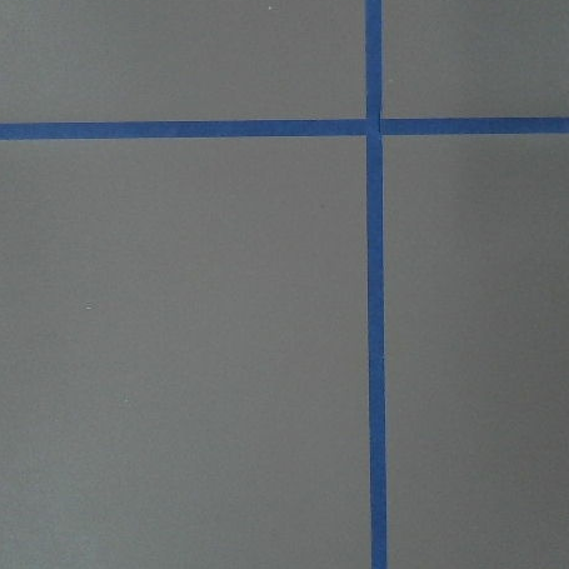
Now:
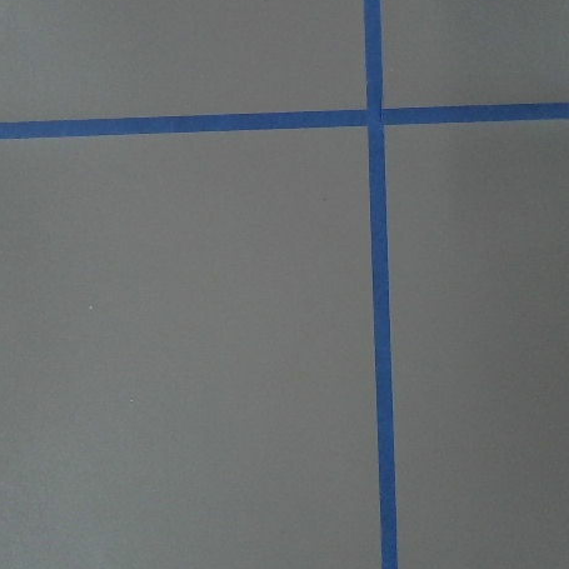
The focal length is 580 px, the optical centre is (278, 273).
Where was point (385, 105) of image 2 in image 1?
[384, 115]
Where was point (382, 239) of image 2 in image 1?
[378, 247]
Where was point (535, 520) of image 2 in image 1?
[524, 529]
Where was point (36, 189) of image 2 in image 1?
[38, 190]
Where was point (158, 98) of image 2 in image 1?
[161, 103]
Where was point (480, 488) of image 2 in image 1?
[471, 496]
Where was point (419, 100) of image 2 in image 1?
[418, 111]
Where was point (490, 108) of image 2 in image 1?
[488, 120]
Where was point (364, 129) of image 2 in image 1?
[363, 138]
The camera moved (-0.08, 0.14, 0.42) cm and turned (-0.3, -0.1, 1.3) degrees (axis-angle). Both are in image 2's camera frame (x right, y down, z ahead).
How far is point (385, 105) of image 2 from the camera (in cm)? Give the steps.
Match in image 1: (384, 115)
Lens distortion: small
Without the rotation = (384, 115) rotated by (0.3, 0.1, -1.3) degrees = (382, 109)
Disparity in y = 109 - 105 = 4 px, too small to triangulate
Estimated depth ~ 35.3 cm
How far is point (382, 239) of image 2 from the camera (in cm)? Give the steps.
Match in image 1: (378, 247)
Lens distortion: small
Without the rotation = (378, 247) rotated by (0.3, 0.1, -1.3) degrees = (378, 242)
Disparity in x = 378 - 382 = -4 px, too small to triangulate
Estimated depth ~ 35.6 cm
